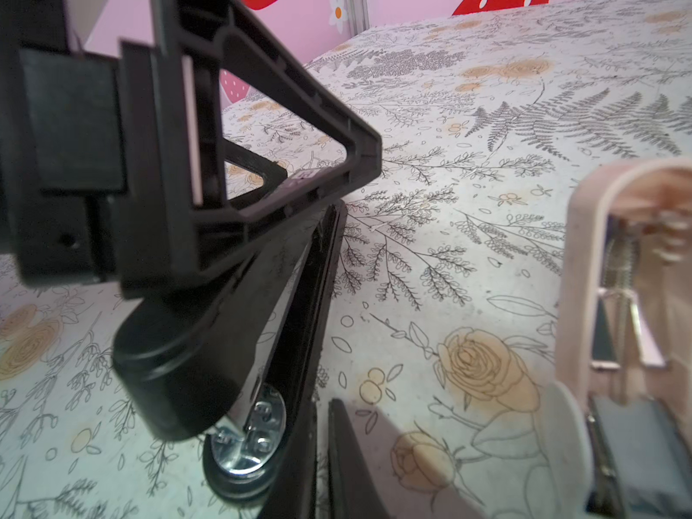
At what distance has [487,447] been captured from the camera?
3.84 inches

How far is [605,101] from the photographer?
8.76 inches

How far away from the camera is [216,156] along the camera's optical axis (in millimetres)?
67

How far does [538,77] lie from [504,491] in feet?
1.017

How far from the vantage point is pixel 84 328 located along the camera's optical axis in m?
0.169

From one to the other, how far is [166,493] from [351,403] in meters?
0.074

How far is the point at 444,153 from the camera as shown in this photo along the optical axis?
0.719 feet

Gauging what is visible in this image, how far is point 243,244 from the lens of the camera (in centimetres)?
7.0

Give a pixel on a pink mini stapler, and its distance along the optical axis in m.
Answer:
(640, 315), 0.079 m

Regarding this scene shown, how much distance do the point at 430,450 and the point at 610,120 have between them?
0.232 meters

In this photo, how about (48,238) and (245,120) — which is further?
(245,120)

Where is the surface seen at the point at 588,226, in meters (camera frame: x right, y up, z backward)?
(0.055, 0.007, -0.071)

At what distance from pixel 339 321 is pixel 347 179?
65 millimetres

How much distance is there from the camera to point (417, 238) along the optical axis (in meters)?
0.166

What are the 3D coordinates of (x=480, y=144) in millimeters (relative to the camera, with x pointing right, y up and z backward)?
(96, 78, -218)

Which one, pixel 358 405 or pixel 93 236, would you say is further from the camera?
pixel 358 405

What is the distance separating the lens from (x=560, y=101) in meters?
0.234

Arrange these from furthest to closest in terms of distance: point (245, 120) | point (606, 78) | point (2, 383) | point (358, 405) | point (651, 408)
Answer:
point (245, 120) → point (606, 78) → point (2, 383) → point (358, 405) → point (651, 408)
